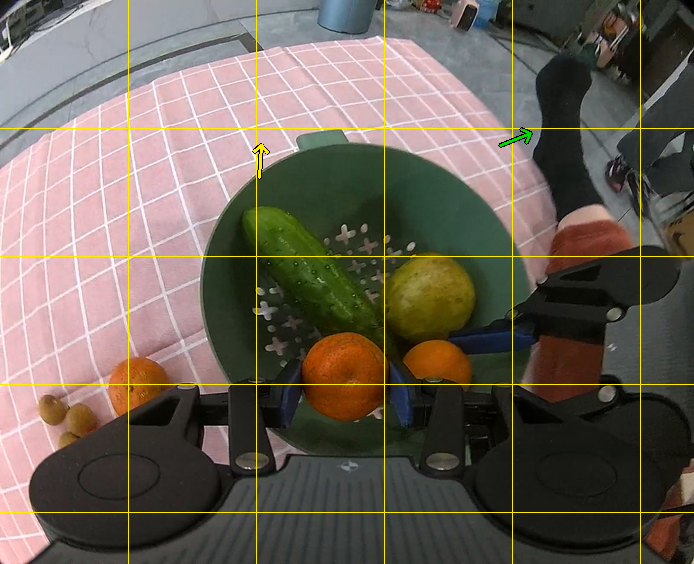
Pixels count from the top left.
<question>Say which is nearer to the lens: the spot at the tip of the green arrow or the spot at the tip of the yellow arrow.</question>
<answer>The spot at the tip of the yellow arrow.</answer>
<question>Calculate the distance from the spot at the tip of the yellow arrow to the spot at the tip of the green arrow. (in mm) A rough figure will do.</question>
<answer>Around 1283 millimetres.</answer>
